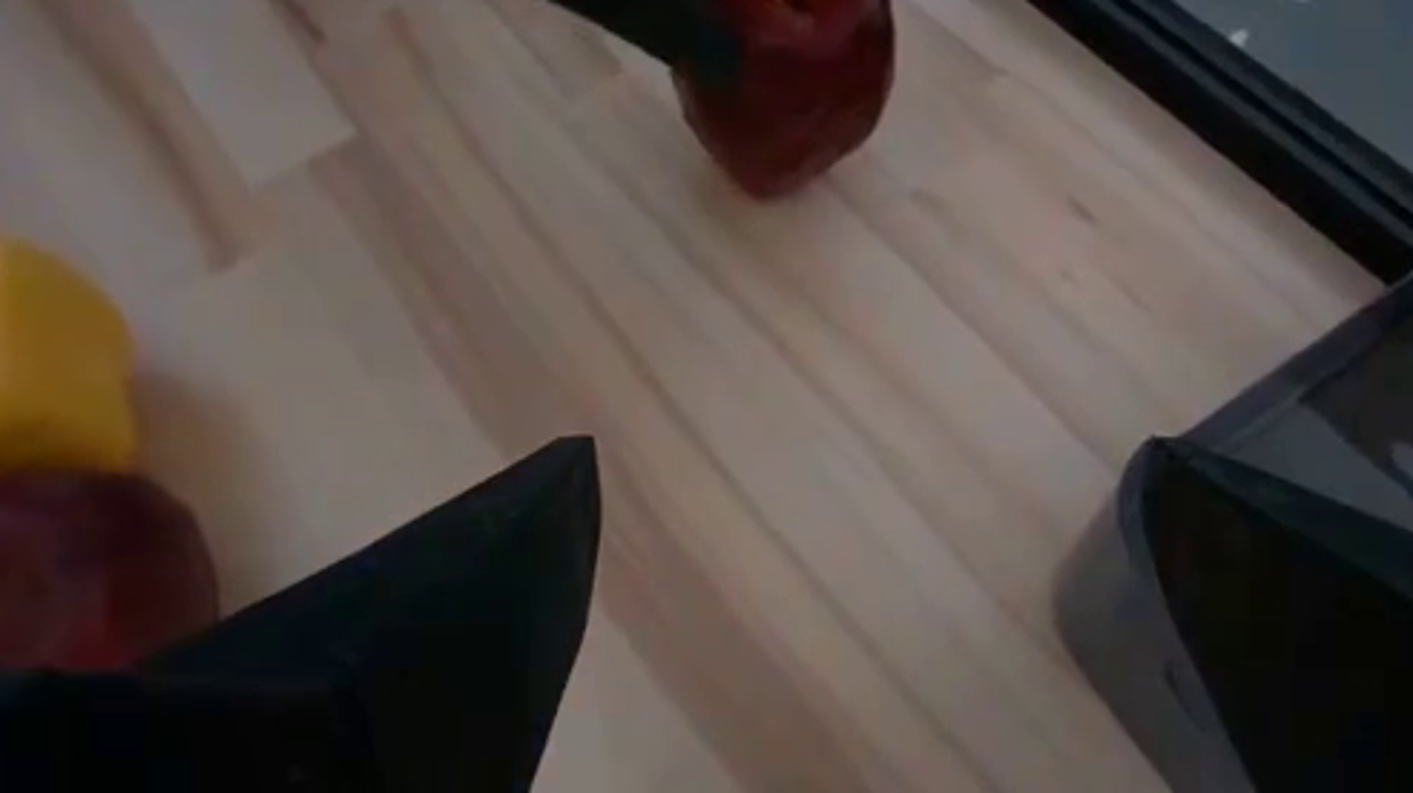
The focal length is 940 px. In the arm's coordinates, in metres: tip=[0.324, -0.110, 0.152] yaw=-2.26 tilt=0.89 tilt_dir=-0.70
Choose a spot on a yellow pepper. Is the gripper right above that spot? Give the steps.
Yellow pepper: at (4, 395)
Where the gripper would land: (825, 696)
Offset right in the image ≈ -0.192 m
Offset up in the image ≈ 0.052 m
Image right, in the arm's axes = (cos(yaw), sin(yaw)) = (cos(-2.26), sin(-2.26)) = (-0.636, -0.772)
Image up, in the arm's axes = (-sin(yaw), cos(yaw)) = (0.772, -0.636)
Move = offset right × image right + offset up × image up = -0.192 × (-0.636, -0.772) + 0.052 × (0.772, -0.636) = (0.162, 0.115) m
Goal = tip + move = (0.324, -0.110) + (0.162, 0.115) = (0.486, 0.005) m
Distance to move = √(0.162² + 0.115²) = 0.199 m
Lined up (within 0.02 m)? 0.199 ≥ 0.02, so no
